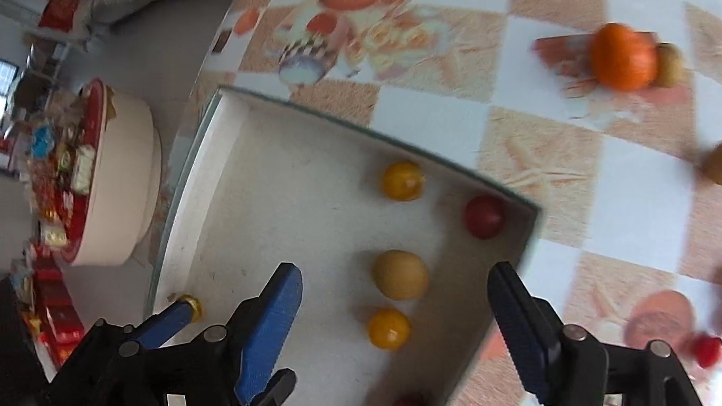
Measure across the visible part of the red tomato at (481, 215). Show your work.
Real size: about 2.0 cm
Edges: (463, 212), (505, 221)
Size in pixels = sqrt((505 - 463)^2 + (221 - 212)^2) = 43 px
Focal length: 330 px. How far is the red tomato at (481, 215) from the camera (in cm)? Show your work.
Distance from the camera = focal length * real size / size in pixels = 330 * 2.0 / 43 = 15.3 cm
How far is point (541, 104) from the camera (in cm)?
15.9
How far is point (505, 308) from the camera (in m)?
0.092
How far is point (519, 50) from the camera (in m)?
0.167
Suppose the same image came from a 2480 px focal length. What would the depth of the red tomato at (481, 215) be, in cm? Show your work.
Distance from the camera = focal length * real size / size in pixels = 2480 * 2.0 / 43 = 115.3 cm
